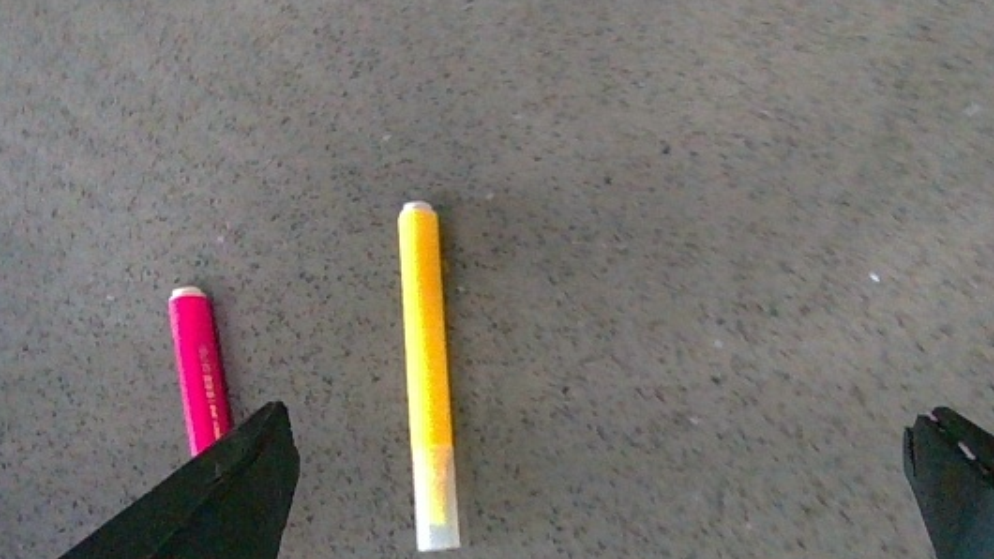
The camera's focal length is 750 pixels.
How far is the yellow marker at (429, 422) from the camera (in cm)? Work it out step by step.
Real size ≈ 13.4 cm
Endpoints: (416, 202), (438, 549)
Apparent size = √((438 − 416)² + (549 − 202)²) = 348 px
Distance = focal length × real size ÷ apparent size = 750 × 13.4 ÷ 348 = 28.9 cm
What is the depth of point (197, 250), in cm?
34.4
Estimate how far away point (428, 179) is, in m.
0.325
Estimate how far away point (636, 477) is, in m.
0.263
